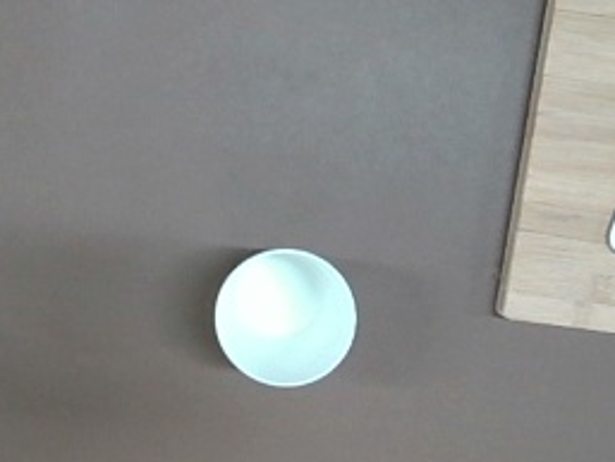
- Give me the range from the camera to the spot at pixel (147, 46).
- The camera is 56.6 centimetres from the spot at pixel (147, 46).
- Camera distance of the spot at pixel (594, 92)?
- It's roughly 58.0 centimetres from the lens.
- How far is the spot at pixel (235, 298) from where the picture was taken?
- Maybe 55.4 centimetres.
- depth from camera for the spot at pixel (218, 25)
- It's 56.9 centimetres away.
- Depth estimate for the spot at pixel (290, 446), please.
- Roughly 59.7 centimetres.
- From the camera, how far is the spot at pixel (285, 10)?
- That's 57.2 centimetres.
